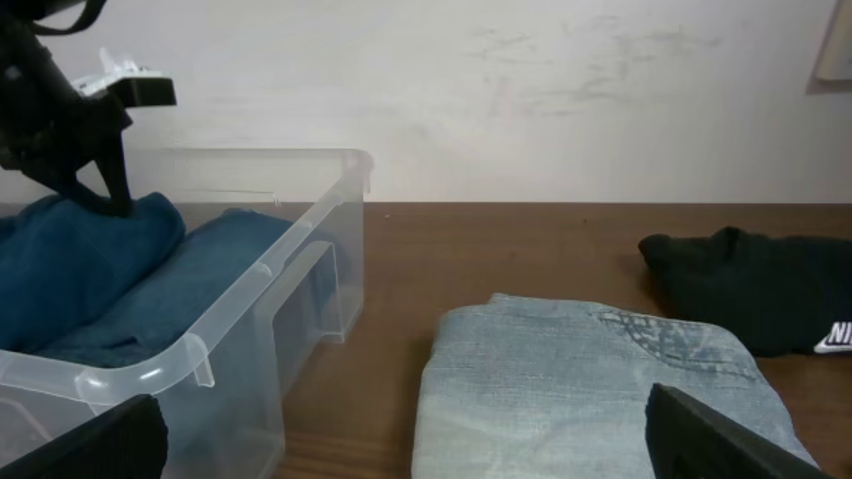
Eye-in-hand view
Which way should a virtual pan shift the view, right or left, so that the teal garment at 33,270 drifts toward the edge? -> Right
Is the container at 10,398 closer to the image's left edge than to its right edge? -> Yes
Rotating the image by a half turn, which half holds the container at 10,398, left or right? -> Right
